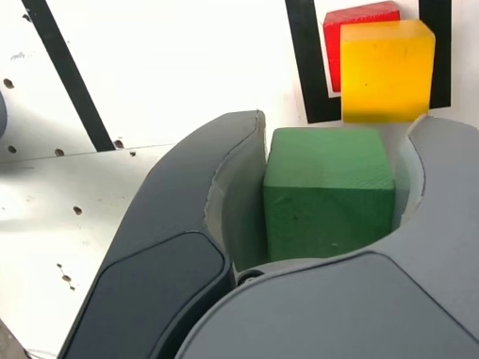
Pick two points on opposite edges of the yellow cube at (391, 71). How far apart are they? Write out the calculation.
Real span ≈ 3.9 cm
Edge pixels: (340, 71), (432, 71)
Span in pixels = 432 - 340 = 92 px
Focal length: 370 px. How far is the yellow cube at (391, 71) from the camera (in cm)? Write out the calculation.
Depth = focal length * real span / span in pixels = 370 * 3.9 / 92 = 15.7 cm
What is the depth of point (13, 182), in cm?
36.3
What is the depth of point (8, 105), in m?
0.316
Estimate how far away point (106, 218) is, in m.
0.362
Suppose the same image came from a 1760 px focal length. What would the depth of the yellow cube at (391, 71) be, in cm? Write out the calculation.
Depth = focal length * real span / span in pixels = 1760 * 3.9 / 92 = 74.6 cm
